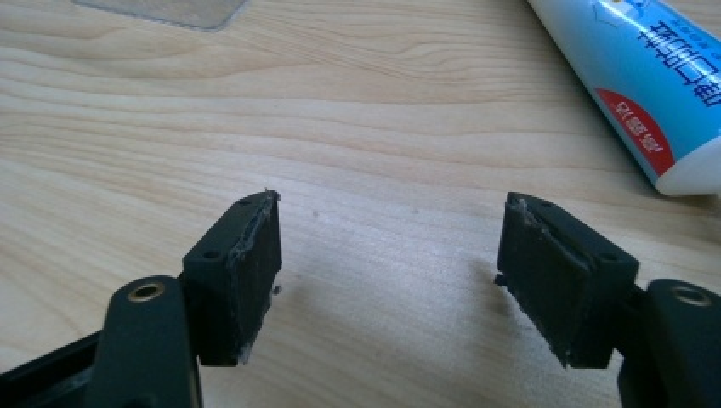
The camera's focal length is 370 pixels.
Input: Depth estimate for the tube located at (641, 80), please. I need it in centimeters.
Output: 11.0
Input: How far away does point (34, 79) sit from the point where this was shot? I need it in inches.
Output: 6.7
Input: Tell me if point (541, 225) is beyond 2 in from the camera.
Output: Yes
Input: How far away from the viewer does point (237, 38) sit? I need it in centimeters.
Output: 17.8
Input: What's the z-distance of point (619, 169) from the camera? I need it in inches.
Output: 5.1
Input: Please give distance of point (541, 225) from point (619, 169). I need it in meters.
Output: 0.074
